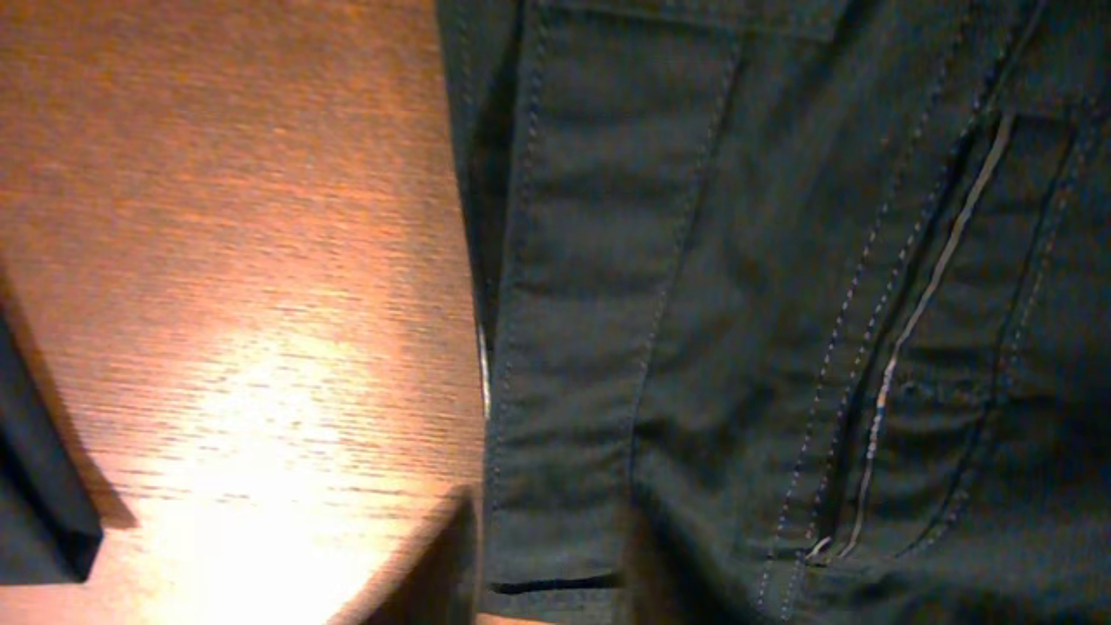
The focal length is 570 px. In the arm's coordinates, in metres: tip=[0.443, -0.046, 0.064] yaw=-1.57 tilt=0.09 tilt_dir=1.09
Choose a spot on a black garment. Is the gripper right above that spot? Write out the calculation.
Black garment: pixel (785, 183)
Where the gripper would land: (574, 335)
Offset right in the image ≈ 0.052 m
Offset up in the image ≈ 0.043 m
Image right, in the arm's axes = (cos(yaw), sin(yaw)) = (cos(-1.57), sin(-1.57)) = (0.001, -1.000)
Image up, in the arm's axes = (-sin(yaw), cos(yaw)) = (1.000, 0.001)
Move = offset right × image right + offset up × image up = 0.052 × (0.001, -1.000) + 0.043 × (1.000, 0.001) = (0.043, -0.052) m
Goal = tip + move = (0.443, -0.046) + (0.043, -0.052) = (0.486, -0.098) m
Distance to move = √(0.043² + (-0.052)²) = 0.067 m
Lined up (within 0.02 m)? 0.067 ≥ 0.02, so no
